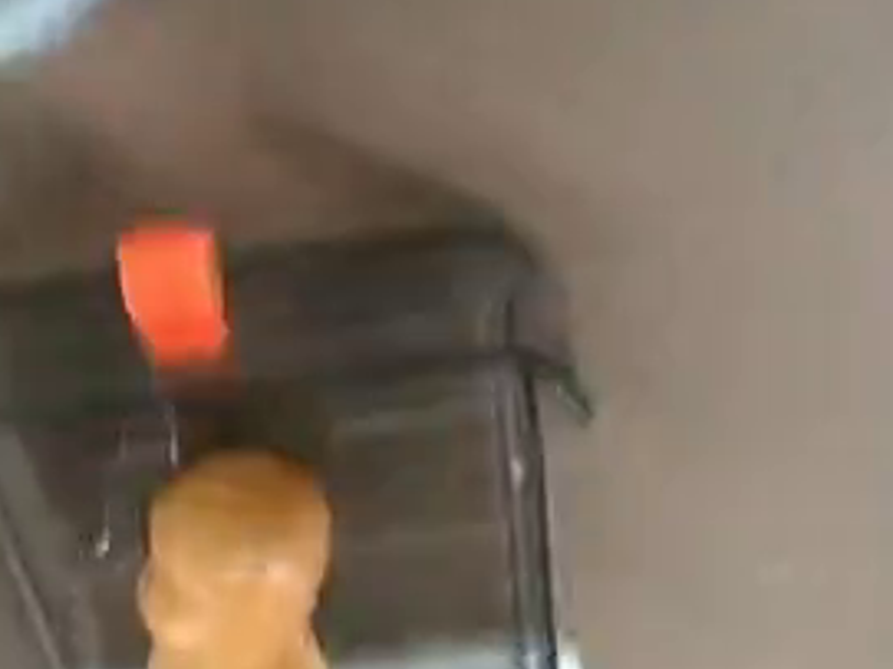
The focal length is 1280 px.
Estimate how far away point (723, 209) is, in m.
0.23
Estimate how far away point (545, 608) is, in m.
0.29
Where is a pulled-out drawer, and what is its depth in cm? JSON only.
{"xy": [420, 512], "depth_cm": 27.7}
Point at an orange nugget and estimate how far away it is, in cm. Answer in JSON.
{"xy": [235, 581], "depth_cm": 23.7}
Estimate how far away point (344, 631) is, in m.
0.30
